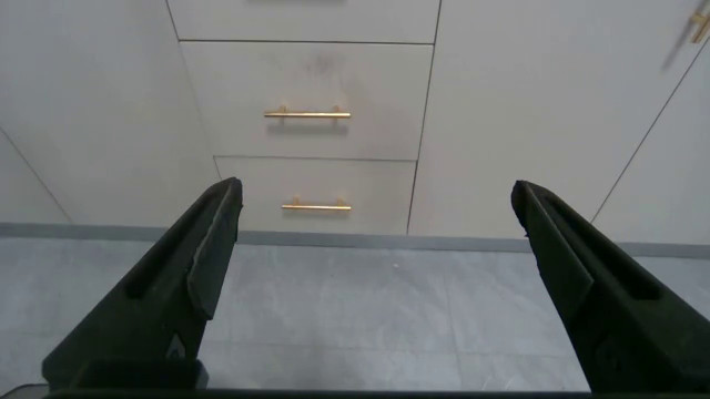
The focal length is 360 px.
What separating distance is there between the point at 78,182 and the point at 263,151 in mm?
454

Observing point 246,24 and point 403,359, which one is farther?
point 403,359

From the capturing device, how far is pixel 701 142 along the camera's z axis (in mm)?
708

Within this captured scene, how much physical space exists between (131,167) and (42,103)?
18.2 centimetres

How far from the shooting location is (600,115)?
67.3 cm

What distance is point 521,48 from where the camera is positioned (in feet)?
1.908

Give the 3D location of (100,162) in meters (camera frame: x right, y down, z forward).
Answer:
(-0.533, -0.077, 0.767)

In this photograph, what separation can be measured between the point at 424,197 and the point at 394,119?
0.221 metres

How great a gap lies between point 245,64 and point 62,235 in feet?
2.668

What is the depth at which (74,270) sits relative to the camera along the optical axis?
0.935m

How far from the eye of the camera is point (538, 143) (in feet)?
2.341

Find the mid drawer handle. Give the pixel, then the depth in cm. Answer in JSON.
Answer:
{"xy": [307, 113], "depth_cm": 65.4}

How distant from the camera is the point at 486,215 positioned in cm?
86.0

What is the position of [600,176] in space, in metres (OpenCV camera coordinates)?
(0.536, -0.047, 0.780)

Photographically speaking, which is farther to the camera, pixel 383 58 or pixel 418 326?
pixel 418 326

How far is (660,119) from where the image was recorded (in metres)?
0.682

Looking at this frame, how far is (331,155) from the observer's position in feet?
2.396
